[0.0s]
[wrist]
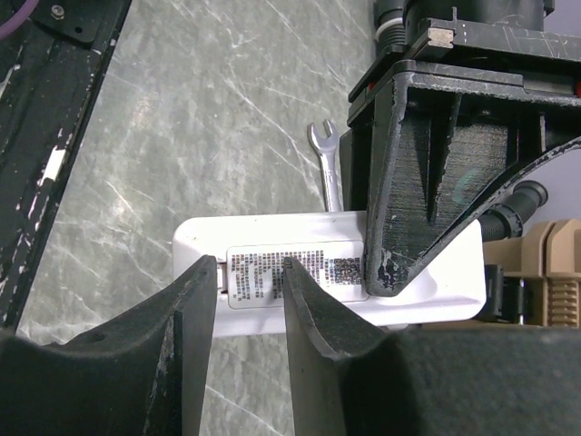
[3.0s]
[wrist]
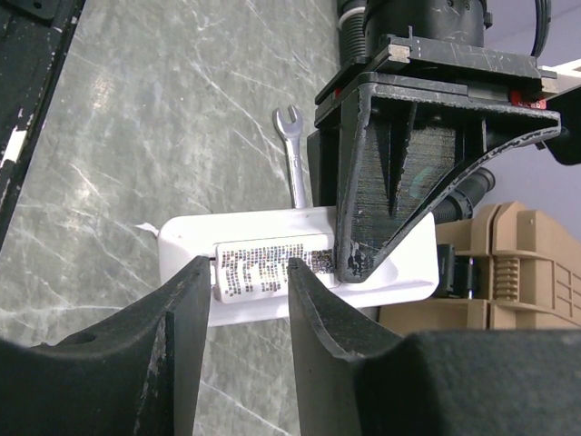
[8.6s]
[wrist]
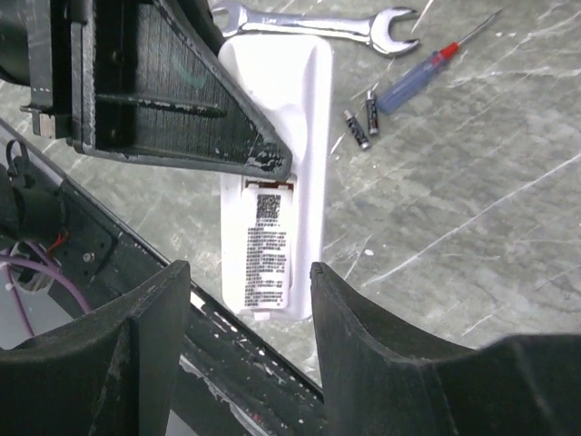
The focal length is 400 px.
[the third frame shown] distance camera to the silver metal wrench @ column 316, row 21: 403mm
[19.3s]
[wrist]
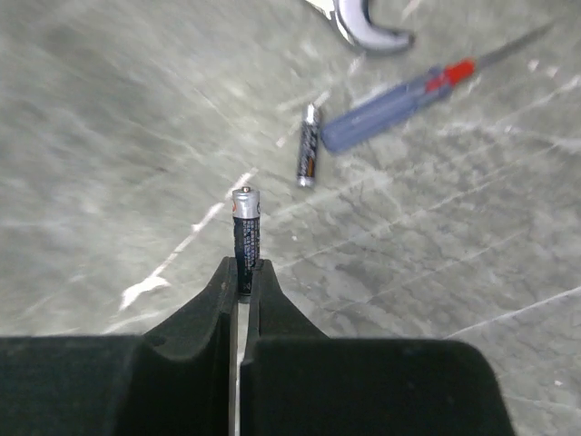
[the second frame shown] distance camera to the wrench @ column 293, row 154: 512mm
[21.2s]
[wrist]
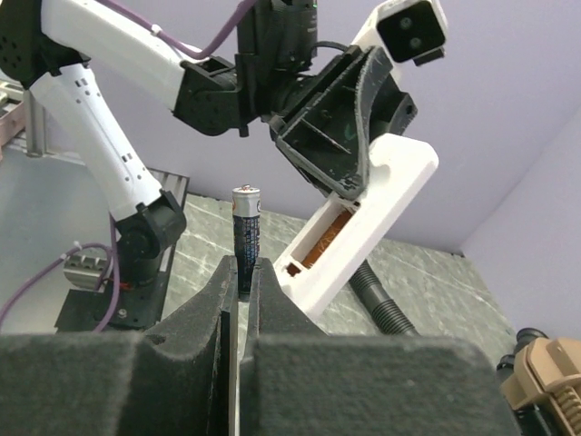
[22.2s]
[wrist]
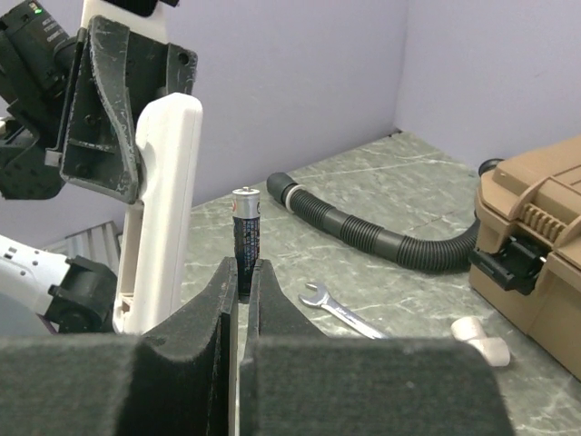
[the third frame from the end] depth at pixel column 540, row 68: 218mm
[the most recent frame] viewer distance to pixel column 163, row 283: 183mm
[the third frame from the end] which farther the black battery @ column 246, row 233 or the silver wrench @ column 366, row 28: the silver wrench
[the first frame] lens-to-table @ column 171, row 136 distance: 397mm
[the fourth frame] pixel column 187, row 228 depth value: 222mm
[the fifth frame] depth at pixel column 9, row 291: 502mm
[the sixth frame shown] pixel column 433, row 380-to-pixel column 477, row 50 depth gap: 707mm
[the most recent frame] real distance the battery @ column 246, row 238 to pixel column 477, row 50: 764mm
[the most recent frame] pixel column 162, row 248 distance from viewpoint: 182mm
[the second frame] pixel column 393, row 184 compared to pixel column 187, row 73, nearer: pixel column 393, row 184
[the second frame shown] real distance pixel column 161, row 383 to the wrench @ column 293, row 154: 453mm
